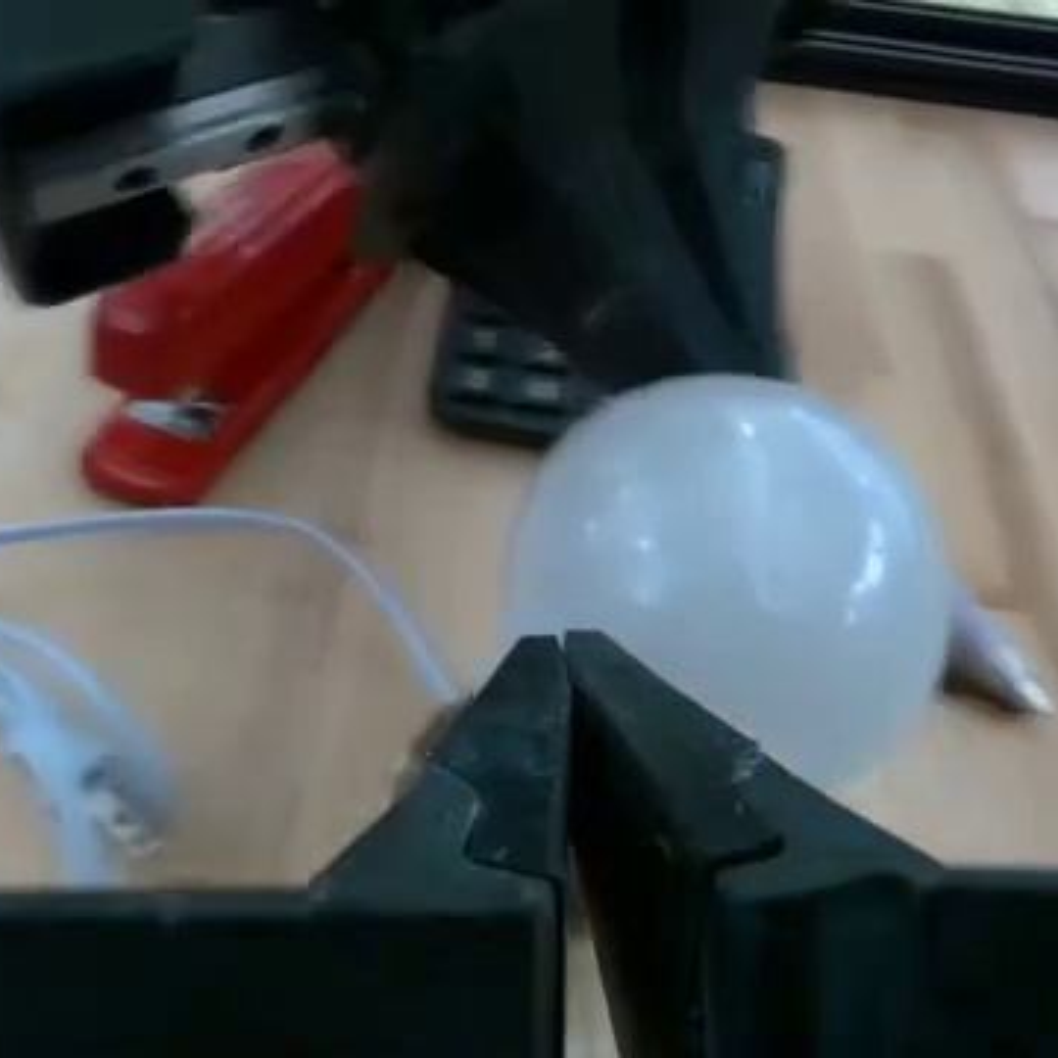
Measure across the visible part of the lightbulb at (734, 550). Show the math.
Actual span ≈ 5.8 cm
Opposite edges: (547, 462), (943, 649)
Span in the image = √((943 − 547)² + (649 − 462)²) = 438 px
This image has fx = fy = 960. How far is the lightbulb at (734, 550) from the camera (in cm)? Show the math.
Distance = focal length × actual span / span in the image = 960 × 5.8 / 438 = 12.7 cm
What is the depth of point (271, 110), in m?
0.138
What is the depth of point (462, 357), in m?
0.321
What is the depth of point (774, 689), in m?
0.117
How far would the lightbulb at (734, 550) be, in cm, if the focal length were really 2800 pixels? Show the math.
Distance = focal length × actual span / span in the image = 2800 × 5.8 / 438 = 37.1 cm
